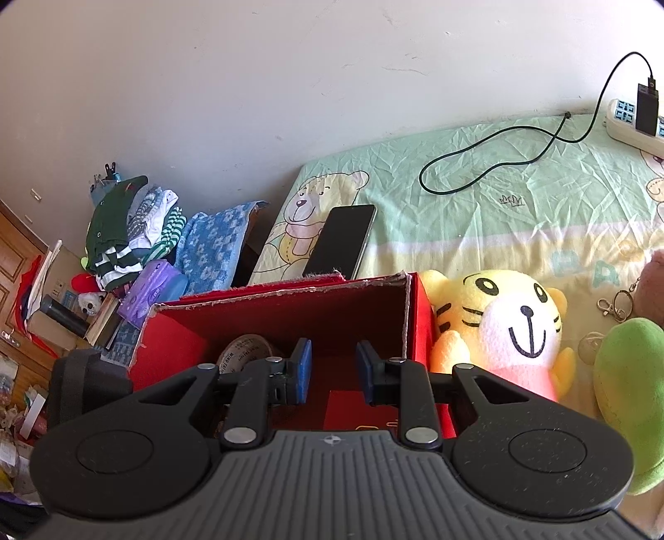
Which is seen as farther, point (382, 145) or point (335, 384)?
point (382, 145)

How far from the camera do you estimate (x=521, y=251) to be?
0.29 meters

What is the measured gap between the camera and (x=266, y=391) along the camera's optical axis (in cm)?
7.5

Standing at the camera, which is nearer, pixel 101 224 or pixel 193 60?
pixel 193 60

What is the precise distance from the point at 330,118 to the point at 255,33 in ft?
0.70

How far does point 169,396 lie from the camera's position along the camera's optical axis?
70 mm

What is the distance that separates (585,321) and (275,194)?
0.66m

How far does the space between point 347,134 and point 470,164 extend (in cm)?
24.3

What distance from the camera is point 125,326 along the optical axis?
2.021 ft

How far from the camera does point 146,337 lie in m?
0.29

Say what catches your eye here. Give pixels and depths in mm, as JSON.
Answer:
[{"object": "wall", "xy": [249, 83], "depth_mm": 482}]

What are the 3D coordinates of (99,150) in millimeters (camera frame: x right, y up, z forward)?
(-707, 358, 684)

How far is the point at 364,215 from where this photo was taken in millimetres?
419

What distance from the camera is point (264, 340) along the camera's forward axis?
0.30 meters

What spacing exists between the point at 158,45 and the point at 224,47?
160 mm

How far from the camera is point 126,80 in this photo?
0.49 m

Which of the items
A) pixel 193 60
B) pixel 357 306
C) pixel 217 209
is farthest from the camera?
pixel 217 209

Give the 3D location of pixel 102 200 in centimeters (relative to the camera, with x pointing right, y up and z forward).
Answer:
(-56.5, 16.7, 58.7)
